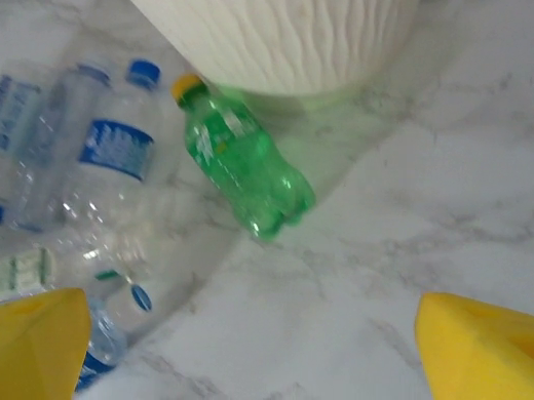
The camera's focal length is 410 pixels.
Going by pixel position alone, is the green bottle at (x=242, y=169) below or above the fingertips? above
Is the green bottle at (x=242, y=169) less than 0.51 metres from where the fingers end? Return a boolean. true
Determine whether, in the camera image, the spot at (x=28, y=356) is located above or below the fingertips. below
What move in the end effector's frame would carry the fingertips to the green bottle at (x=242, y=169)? left by 0.008 metres, then down by 0.064 metres, then forward by 0.204 metres
